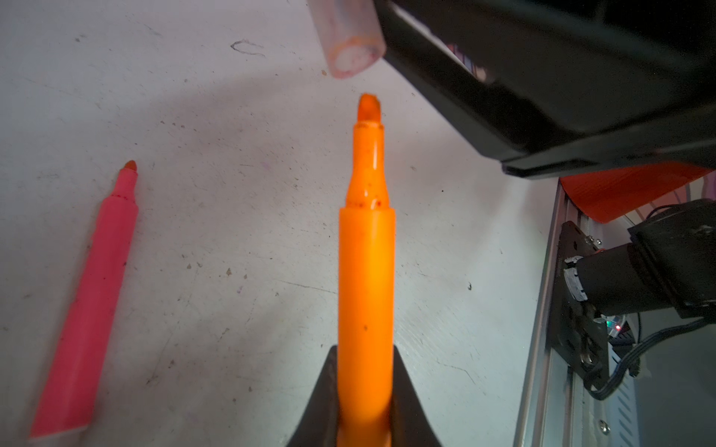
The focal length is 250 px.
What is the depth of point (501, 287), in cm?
24.7
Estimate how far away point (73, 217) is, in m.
0.13
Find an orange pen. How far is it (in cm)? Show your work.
Position in the image: (356, 218)
Endpoints: (339, 270), (394, 271)
Apparent span = √((394 − 339)² + (271 − 270)²) = 55 px
Physical span ≈ 1.4 cm
Depth = focal length × physical span ÷ apparent span = 250 × 1.4 ÷ 55 = 6.4 cm
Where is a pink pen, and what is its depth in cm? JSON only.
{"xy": [63, 415], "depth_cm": 9.4}
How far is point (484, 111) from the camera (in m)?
0.07
